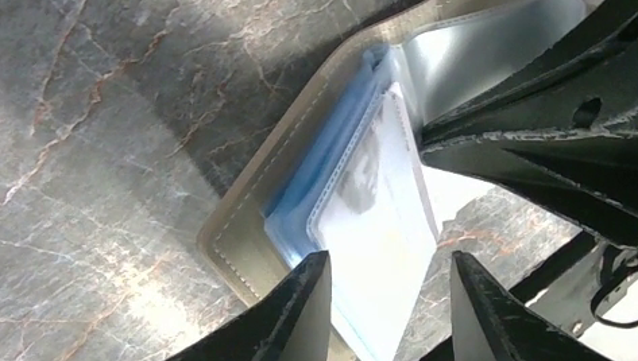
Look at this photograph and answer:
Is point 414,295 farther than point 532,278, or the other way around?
point 532,278

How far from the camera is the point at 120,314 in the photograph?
0.615 ft

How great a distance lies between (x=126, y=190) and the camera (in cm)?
16.3

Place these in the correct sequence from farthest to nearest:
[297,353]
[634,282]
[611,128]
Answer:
[634,282] > [611,128] > [297,353]

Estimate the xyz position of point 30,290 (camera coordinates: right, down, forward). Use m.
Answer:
(-0.076, 0.029, 0.166)

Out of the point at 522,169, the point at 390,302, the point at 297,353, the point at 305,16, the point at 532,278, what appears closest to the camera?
the point at 297,353

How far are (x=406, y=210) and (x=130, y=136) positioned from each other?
9.1 centimetres

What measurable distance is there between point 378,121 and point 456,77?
1.50 inches

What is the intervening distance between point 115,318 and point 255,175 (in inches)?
2.42

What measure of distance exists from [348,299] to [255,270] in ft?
0.12

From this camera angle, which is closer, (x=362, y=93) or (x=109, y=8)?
(x=109, y=8)

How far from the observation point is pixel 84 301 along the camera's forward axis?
0.581ft

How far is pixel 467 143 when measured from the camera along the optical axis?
0.18 metres

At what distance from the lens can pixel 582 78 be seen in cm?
14.1

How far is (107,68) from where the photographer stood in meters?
0.14

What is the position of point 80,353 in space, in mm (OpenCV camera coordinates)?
(-72, 53, 188)

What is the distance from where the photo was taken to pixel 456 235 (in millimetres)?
262

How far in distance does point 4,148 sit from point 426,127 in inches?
4.85

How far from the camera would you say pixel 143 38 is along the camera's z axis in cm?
14.2

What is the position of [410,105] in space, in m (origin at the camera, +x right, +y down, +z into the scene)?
(0.030, -0.024, 0.187)

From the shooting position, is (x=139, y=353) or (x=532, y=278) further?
(x=532, y=278)

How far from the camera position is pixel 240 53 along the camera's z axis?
0.16 m

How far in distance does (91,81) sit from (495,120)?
10.8 cm
